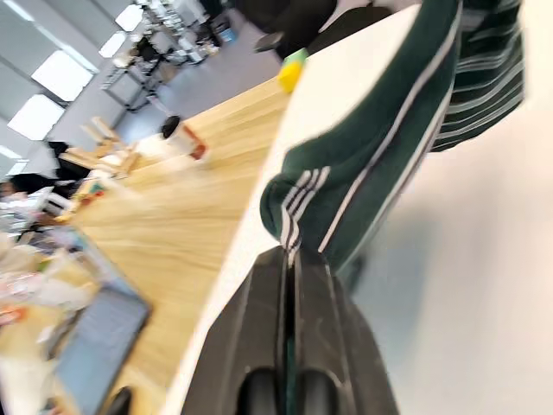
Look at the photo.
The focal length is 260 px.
<question>What's the camera's distance to the spot at pixel (x=362, y=174)?</question>
<answer>Roughly 3.8 inches from the viewpoint.</answer>
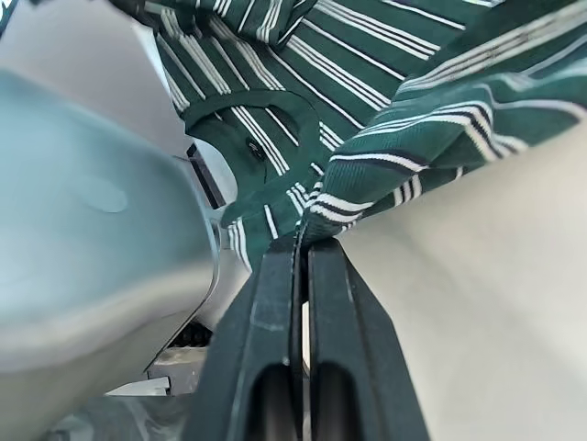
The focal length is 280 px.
<question>What's the camera's distance to the spot at pixel (x=292, y=293)?</question>
<answer>Roughly 2.5 inches from the viewpoint.</answer>
